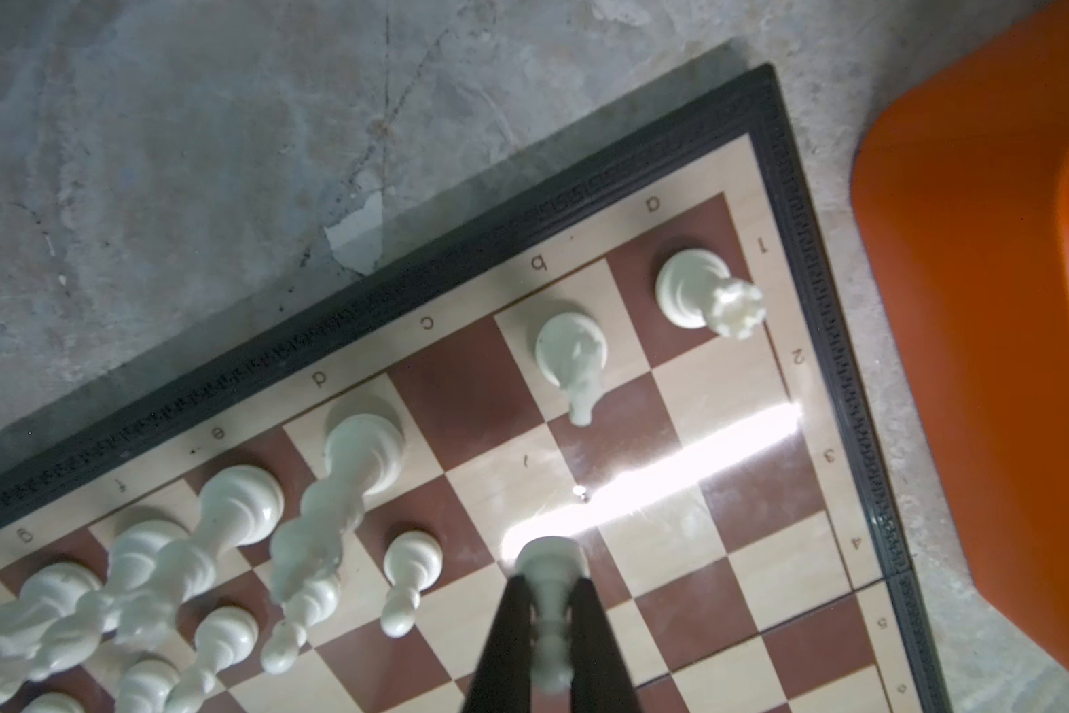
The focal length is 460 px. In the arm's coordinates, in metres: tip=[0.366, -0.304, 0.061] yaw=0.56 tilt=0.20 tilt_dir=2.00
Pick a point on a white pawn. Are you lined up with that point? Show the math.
White pawn: pixel (549, 556)
Going straight down, the gripper lands at: (536, 495)
Gap right in the image ≈ 0.001 m
Gap up in the image ≈ 0.006 m, after correcting for the viewing angle (in raw pixels, the point is below the landing spot)
Image right, in the arm's axes = (cos(yaw), sin(yaw)) = (cos(0.56), sin(0.56)) = (0.847, 0.531)
Image up, in the arm's axes = (-sin(yaw), cos(yaw)) = (-0.531, 0.847)
Move = gap right × image right + gap up × image up = 0.001 × (0.847, 0.531) + 0.006 × (-0.531, 0.847) = (-0.002, 0.006) m
Target = tip + move = (0.366, -0.304) + (-0.002, 0.006) = (0.364, -0.298) m
Length of the move = √((-0.002)² + 0.006²) = 0.006 m
Lined up (within 0.02 m)? 0.006 < 0.02, so yes
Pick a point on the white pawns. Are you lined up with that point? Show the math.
White pawns: pixel (409, 573)
Going straight down, the gripper lands at: (536, 495)
Gap right in the image ≈ -0.035 m
Gap up in the image ≈ -0.016 m
Image right, in the arm's axes = (cos(yaw), sin(yaw)) = (cos(0.56), sin(0.56)) = (0.847, 0.531)
Image up, in the arm's axes = (-sin(yaw), cos(yaw)) = (-0.531, 0.847)
Move = gap right × image right + gap up × image up = -0.035 × (0.847, 0.531) + (-0.016) × (-0.531, 0.847) = (-0.021, -0.032) m
Target = tip + move = (0.366, -0.304) + (-0.021, -0.032) = (0.345, -0.336) m
Length of the move = √((-0.021)² + (-0.032)²) = 0.038 m
Lined up (within 0.02 m)? 0.038 ≥ 0.02, so no
